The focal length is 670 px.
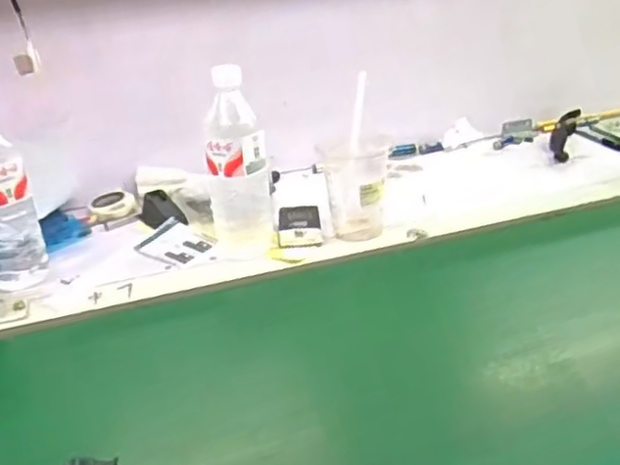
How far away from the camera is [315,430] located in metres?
0.984

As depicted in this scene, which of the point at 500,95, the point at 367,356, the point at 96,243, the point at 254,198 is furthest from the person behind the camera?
the point at 500,95

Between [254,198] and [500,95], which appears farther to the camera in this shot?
[500,95]

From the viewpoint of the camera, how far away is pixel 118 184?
3.139 feet

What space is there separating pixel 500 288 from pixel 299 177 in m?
0.351

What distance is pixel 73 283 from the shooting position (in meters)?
0.775

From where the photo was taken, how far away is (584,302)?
0.785 meters

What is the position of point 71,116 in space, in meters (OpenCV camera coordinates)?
(-0.319, -0.156, 0.899)

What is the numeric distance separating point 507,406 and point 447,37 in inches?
25.75

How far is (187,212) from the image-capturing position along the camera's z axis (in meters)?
0.908

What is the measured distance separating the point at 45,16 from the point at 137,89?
0.492 feet

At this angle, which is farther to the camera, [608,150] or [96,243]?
[608,150]

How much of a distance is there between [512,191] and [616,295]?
0.255 m

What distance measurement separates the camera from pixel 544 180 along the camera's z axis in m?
0.999

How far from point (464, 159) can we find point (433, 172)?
0.285 ft

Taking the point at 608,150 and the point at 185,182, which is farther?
the point at 608,150

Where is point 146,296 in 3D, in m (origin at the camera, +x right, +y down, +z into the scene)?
(-0.184, 0.072, 0.761)

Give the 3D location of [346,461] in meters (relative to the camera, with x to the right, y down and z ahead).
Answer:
(0.053, 0.334, 0.977)

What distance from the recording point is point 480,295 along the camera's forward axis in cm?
86.8

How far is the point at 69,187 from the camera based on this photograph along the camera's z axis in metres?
0.925

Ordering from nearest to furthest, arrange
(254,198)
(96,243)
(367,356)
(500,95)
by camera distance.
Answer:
(254,198) < (96,243) < (367,356) < (500,95)

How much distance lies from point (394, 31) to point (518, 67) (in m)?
0.257

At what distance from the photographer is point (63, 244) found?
86.9 cm
